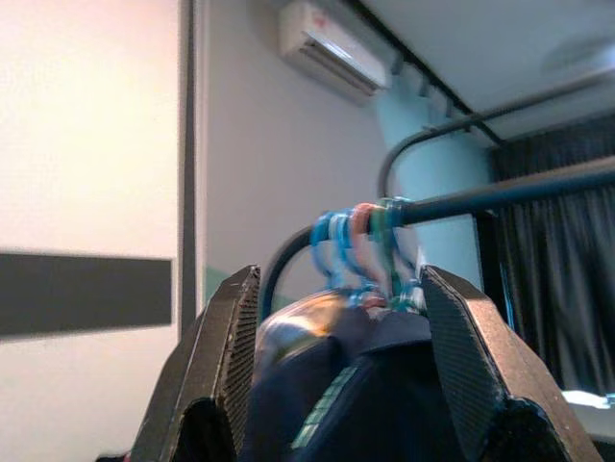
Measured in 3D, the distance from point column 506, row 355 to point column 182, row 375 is 0.060m.
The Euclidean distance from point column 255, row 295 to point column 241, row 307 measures 0.013m.
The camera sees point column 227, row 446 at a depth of 0.071m.
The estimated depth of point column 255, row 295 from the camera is 0.101m.
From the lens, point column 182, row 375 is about 0.070m away.
